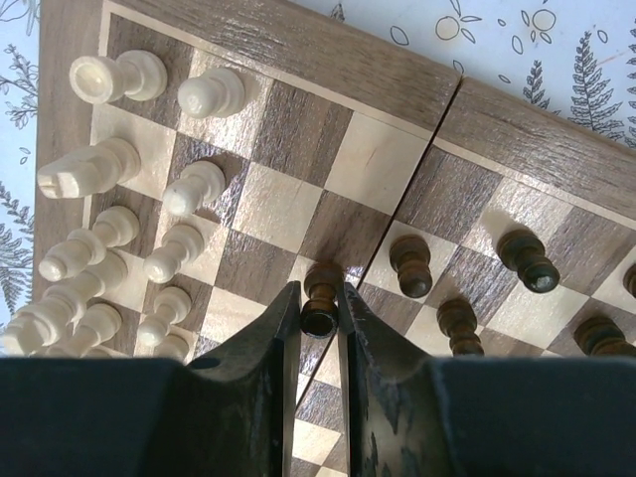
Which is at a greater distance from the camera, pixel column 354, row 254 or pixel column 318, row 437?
Pixel column 318, row 437
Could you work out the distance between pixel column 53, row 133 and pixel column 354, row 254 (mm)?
129mm
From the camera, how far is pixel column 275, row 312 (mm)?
111mm
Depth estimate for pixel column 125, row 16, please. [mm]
130mm
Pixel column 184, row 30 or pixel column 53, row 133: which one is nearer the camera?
Pixel column 184, row 30
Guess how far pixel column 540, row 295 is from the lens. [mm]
159mm
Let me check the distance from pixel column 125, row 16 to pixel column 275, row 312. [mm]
112mm
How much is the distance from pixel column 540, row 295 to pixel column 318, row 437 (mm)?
134mm
